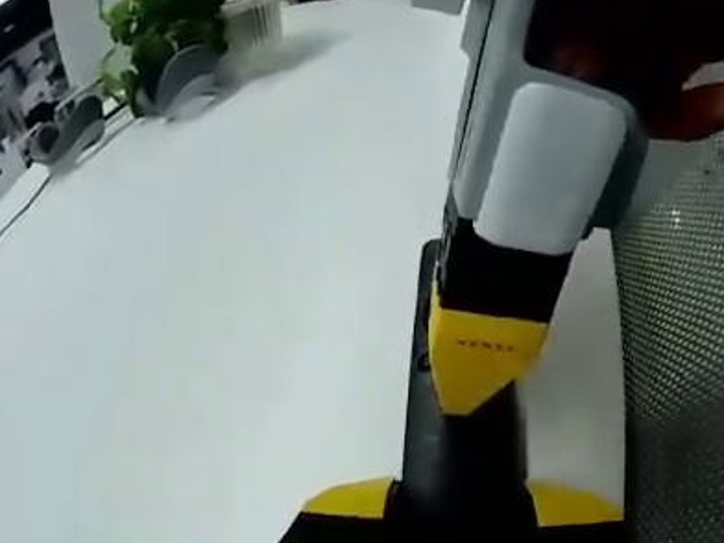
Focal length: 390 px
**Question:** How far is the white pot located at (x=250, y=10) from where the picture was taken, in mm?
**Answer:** It's roughly 439 mm from the lens.

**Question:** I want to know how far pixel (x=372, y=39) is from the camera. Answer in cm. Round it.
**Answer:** Approximately 55 cm.

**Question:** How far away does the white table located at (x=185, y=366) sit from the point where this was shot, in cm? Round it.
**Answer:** 18 cm or so.

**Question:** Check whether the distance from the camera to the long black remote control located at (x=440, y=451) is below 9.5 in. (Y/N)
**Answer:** Y

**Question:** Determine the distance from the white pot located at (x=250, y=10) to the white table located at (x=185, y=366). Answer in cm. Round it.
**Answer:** roughly 48 cm

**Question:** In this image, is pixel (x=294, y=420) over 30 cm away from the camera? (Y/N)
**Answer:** N

